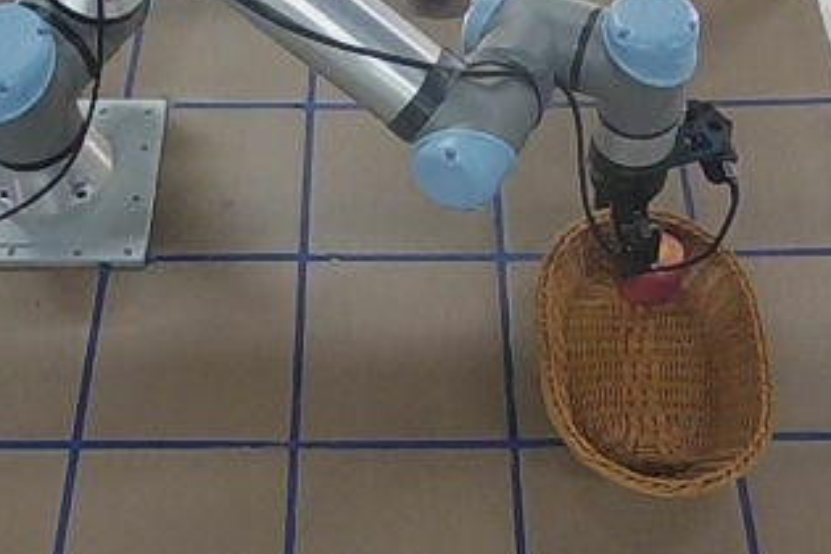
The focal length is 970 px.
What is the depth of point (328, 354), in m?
1.117
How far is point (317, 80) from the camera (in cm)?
131.8
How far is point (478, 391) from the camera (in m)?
1.090
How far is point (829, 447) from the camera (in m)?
1.054
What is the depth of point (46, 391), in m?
1.094
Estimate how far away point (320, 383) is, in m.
1.096
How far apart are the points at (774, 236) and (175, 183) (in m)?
0.747
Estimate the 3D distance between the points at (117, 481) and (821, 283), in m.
0.839
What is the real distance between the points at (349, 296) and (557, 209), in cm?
28.6
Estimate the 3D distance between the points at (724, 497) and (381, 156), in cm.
58.4
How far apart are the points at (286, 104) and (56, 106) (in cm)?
32.3
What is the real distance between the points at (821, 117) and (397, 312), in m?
0.628
